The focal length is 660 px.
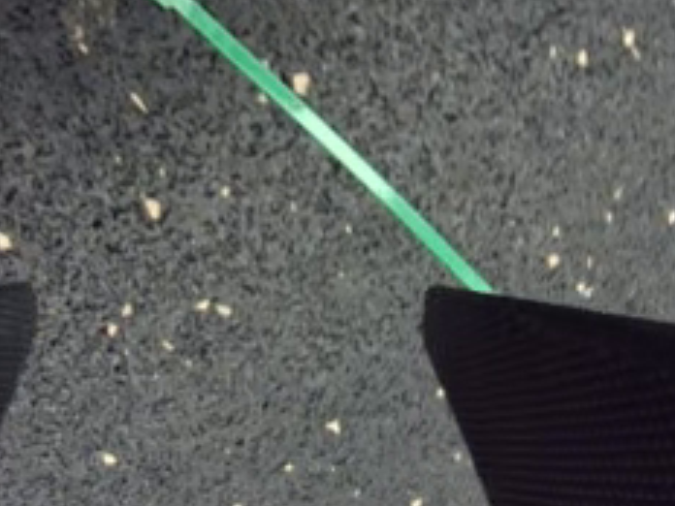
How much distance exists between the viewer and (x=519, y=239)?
0.218 m

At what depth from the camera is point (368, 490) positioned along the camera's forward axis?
24.6cm

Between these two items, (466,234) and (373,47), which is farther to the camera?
(466,234)

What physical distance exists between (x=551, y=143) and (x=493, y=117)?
2.5cm

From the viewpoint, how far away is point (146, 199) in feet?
0.579

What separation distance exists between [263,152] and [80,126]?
0.167ft

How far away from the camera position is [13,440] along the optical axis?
196 mm

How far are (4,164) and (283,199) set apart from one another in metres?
0.079

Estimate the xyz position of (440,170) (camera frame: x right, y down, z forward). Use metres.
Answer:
(0.032, -0.024, 0.199)

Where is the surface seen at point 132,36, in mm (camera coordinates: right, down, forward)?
(-52, -55, 158)

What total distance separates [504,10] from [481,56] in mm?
16

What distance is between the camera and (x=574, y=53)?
0.648 ft

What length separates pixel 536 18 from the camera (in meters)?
0.189

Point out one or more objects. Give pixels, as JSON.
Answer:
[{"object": "single green cable tie", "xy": [312, 126]}]

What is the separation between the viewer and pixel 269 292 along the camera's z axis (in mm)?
198

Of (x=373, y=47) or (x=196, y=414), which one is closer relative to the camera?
(x=373, y=47)

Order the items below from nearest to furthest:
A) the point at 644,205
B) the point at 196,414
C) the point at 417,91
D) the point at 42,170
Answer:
1. the point at 42,170
2. the point at 417,91
3. the point at 196,414
4. the point at 644,205

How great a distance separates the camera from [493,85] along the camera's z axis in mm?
193
